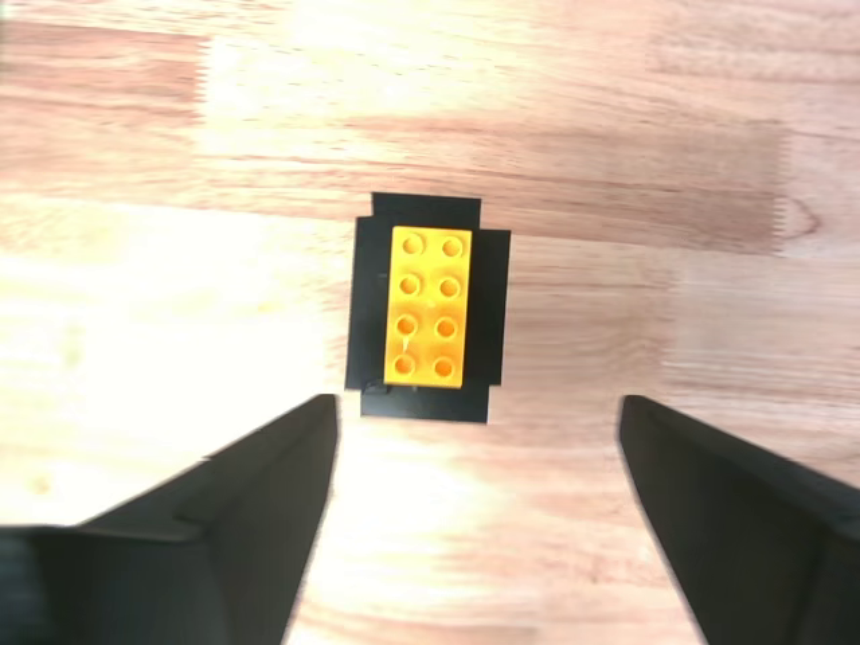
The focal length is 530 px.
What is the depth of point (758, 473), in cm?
7.1
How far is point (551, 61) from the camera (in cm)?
23.7
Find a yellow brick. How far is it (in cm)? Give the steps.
Location: (432, 258)
Endpoints: (422, 384), (432, 229)
Size in the image = √((432 − 422)² + (384 − 229)²) = 155 px
Real size ≈ 6.4 cm
Distance = focal length × real size ÷ size in the image = 530 × 6.4 ÷ 155 = 21.9 cm
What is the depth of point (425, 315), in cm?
21.9
